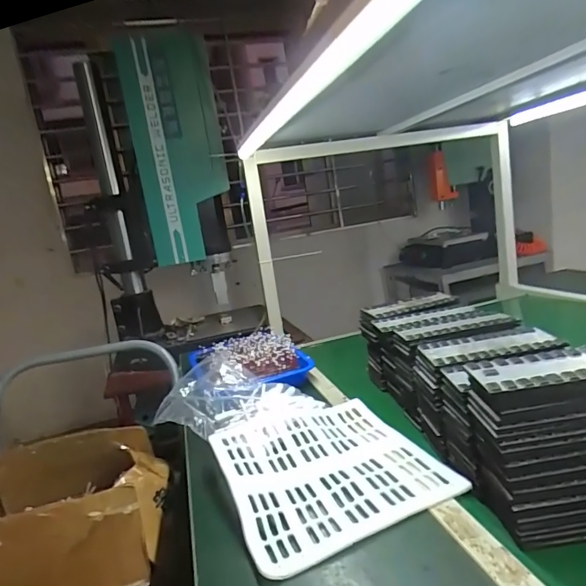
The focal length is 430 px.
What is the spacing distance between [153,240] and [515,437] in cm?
136.0

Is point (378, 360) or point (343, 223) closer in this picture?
point (378, 360)

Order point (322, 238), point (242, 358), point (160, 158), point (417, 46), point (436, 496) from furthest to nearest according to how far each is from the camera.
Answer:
point (322, 238) > point (160, 158) > point (242, 358) > point (417, 46) > point (436, 496)

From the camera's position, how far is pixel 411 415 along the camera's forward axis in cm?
76.4

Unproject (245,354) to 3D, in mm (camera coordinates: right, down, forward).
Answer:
(-116, 149, 1054)

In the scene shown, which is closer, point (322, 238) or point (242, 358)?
point (242, 358)

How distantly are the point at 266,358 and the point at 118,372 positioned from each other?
73.7 cm

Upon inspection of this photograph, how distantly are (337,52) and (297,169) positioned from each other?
6.148 ft

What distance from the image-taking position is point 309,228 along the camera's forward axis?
2.331 meters

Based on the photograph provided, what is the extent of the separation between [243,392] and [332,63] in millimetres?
621

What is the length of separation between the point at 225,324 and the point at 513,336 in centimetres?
110.8

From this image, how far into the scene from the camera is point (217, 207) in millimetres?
1536

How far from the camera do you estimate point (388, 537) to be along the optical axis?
526 millimetres

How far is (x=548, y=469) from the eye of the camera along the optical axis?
472 millimetres

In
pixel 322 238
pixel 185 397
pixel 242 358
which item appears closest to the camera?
pixel 185 397

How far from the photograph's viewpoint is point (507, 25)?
2.068 feet

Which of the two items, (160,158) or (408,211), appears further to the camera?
(408,211)

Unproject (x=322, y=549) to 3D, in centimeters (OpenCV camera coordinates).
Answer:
(3.5, 30.6, 51.8)

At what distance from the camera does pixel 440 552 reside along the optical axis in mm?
498

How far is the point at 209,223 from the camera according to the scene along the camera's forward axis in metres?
1.538

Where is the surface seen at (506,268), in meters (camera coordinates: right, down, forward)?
(0.795, -0.089, 1.612)

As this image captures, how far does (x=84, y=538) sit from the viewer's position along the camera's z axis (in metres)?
0.757

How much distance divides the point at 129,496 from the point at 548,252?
2174 mm
